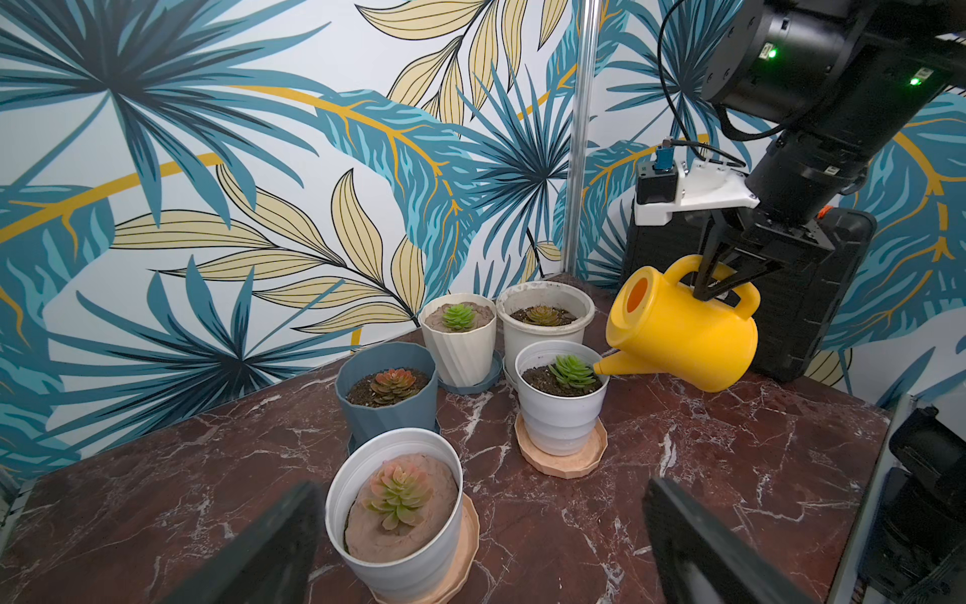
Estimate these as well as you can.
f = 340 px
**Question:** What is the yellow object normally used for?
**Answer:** It is normally used for watering plants.

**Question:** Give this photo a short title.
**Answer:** Robot arm tending potted succulents

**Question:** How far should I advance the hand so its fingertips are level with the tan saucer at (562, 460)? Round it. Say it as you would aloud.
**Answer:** Twenty-seven centimetres.

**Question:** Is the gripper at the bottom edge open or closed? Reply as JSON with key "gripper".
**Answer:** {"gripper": "open"}

